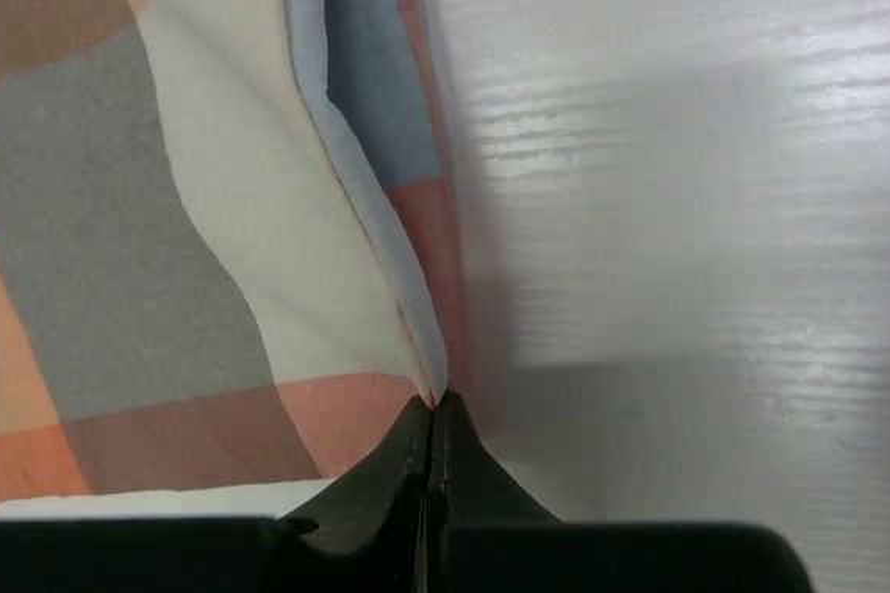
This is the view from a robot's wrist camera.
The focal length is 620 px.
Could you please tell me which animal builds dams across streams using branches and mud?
A beaver
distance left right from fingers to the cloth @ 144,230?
3.4 inches left
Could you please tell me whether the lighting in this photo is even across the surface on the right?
No, it has bright, shiny reflections in some places and a soft shadow in others.
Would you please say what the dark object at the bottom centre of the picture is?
It appears to be the dark, pointed jaws of a gripper.
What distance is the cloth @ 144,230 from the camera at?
7.1 inches
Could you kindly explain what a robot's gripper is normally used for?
It is normally used for grasping, holding and moving things.
